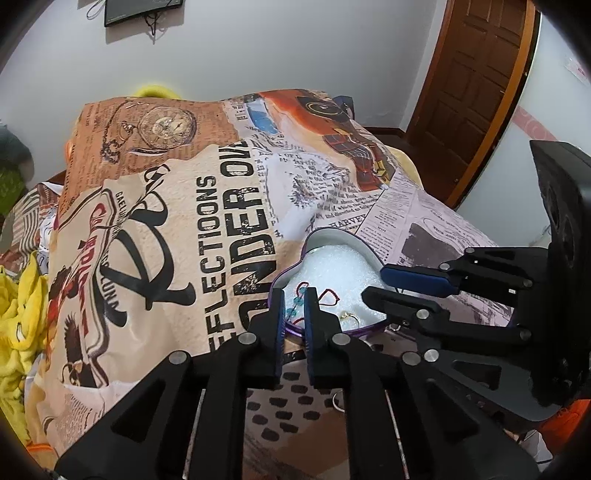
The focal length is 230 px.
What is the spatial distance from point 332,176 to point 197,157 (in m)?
0.182

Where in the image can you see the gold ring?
[349, 318]

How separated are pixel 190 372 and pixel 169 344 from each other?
94 millimetres

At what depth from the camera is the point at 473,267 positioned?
113 mm

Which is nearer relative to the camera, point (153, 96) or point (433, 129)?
point (153, 96)

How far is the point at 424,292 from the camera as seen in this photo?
0.133m

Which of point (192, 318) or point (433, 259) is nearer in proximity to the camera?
point (192, 318)

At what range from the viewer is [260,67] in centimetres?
101.7

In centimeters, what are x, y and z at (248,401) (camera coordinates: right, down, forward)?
(-3.1, 10.9, 12.0)

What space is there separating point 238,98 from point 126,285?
67.9 cm

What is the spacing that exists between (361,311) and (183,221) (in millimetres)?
182

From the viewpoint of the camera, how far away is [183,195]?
221 millimetres

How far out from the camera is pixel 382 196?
0.983 feet

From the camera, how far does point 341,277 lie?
18.1 centimetres

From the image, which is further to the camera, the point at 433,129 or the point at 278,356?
the point at 433,129

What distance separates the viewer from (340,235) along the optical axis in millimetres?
202

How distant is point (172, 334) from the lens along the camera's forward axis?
0.138 metres

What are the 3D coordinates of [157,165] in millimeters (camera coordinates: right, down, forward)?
(-228, -119, 311)
